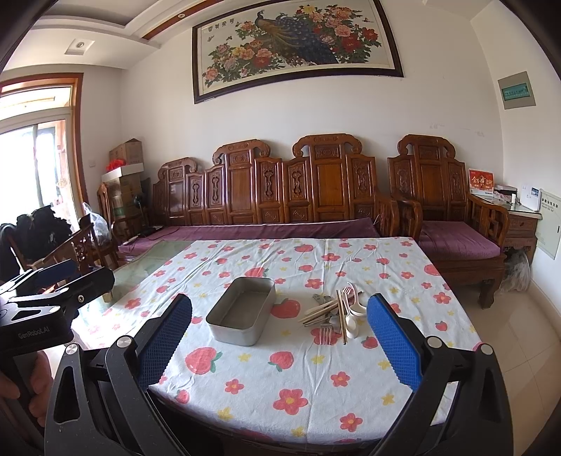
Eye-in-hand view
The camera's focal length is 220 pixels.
The range from the camera to pixel (x=240, y=87) is 147.9 cm.
The depth of the metal tin at (x=241, y=316) is 52.6 cm.
Pixel (x=364, y=341) appears at a camera distance of 39.6 cm.
Comparing pixel (x=303, y=72) with the tablecloth at (x=298, y=386), the nearer to the camera is the tablecloth at (x=298, y=386).
The distance from the camera to pixel (x=228, y=273) is 74.9 cm.
